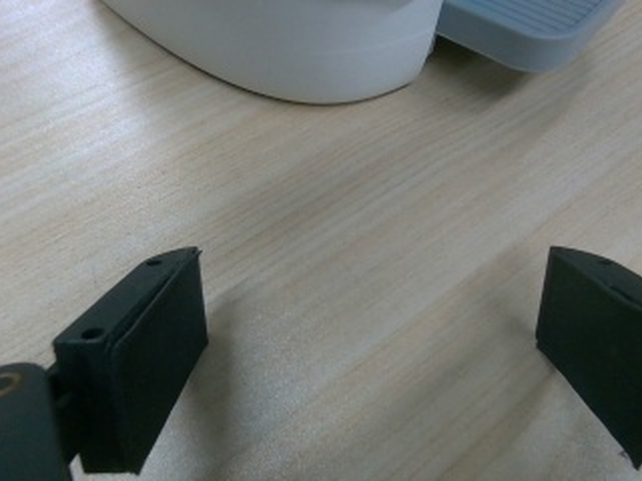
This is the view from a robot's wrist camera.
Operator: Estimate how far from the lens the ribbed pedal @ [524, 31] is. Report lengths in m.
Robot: 0.110
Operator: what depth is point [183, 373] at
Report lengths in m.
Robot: 0.082
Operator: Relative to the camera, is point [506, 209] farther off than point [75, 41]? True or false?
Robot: false
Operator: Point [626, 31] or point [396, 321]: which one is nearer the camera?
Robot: point [396, 321]
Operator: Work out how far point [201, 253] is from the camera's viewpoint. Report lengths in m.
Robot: 0.117
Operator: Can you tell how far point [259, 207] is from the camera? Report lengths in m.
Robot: 0.124
